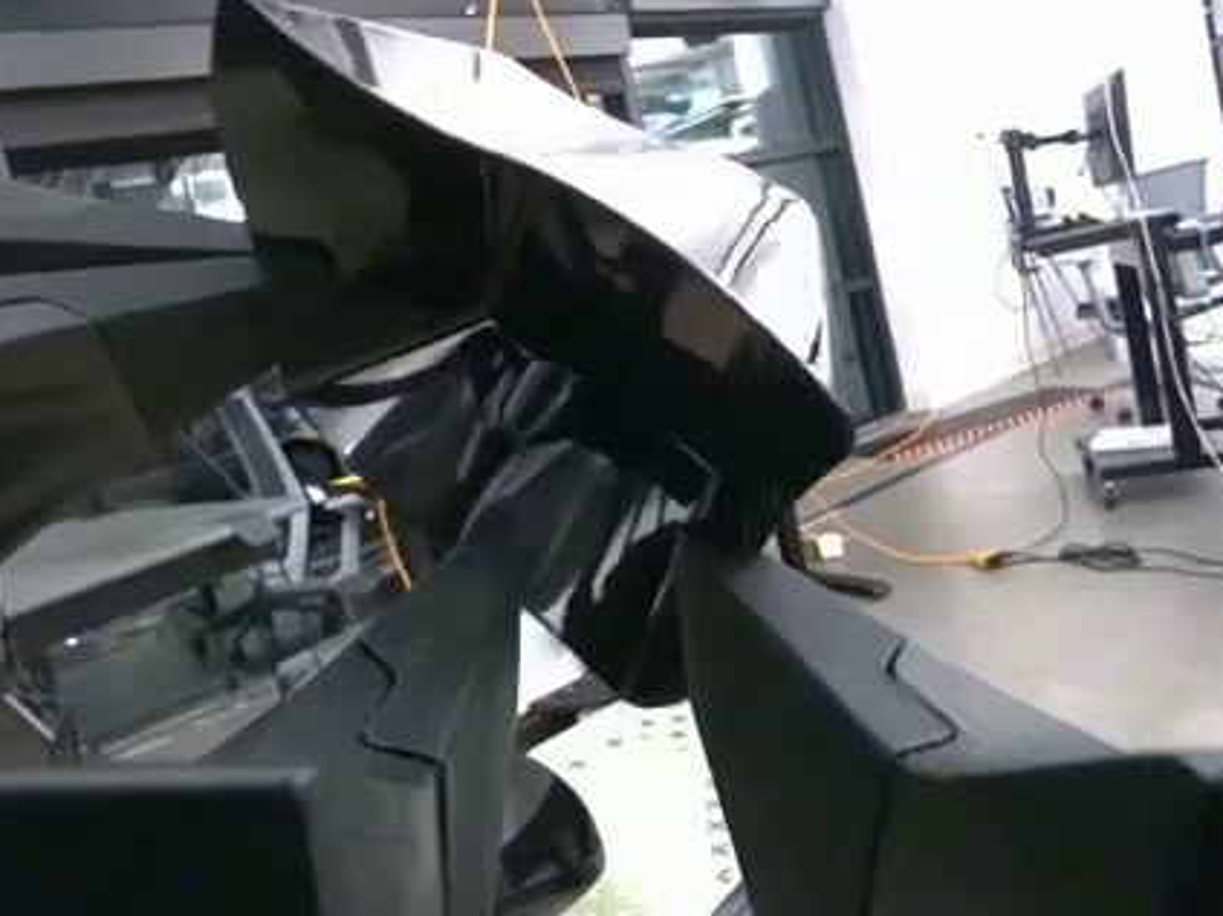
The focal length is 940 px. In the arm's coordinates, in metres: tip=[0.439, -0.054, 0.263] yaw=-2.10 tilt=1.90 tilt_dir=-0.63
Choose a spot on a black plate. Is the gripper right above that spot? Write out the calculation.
Black plate: at (533, 252)
Going straight down, the gripper lands at: (610, 554)
Gap right in the image ≈ 0.000 m
Gap up in the image ≈ 0.007 m
Image right, in the arm's axes = (cos(yaw), sin(yaw)) = (cos(-2.10), sin(-2.10)) = (-0.505, -0.863)
Image up, in the arm's axes = (-sin(yaw), cos(yaw)) = (0.863, -0.505)
Move = gap right · image right + gap up · image up = 0.000 · (-0.505, -0.863) + 0.007 · (0.863, -0.505) = (0.006, -0.004) m
New position = tip + move = (0.439, -0.054) + (0.006, -0.004) = (0.445, -0.058) m
Distance to move = √(0.006² + (-0.004)²) = 0.007 m
Lined up (within 0.02 m)? 0.007 < 0.02, so yes
